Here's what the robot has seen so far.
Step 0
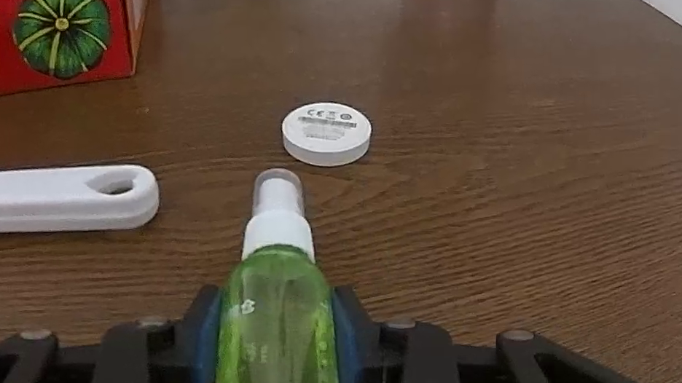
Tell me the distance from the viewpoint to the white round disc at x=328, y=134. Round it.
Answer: around 0.24 meters
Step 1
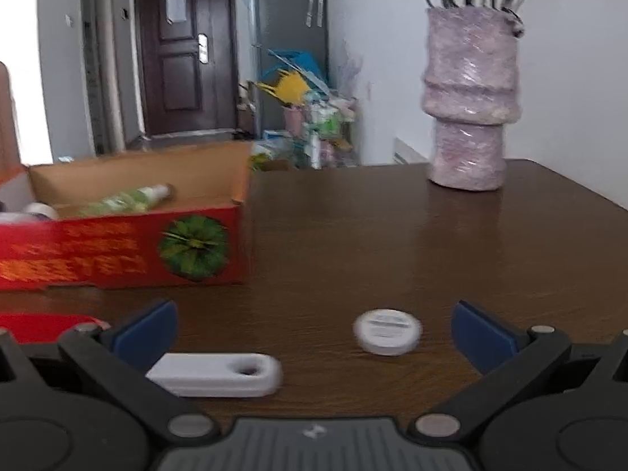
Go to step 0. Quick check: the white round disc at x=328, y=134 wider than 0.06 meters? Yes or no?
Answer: no
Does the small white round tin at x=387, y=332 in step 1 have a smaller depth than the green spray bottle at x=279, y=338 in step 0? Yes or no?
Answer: no
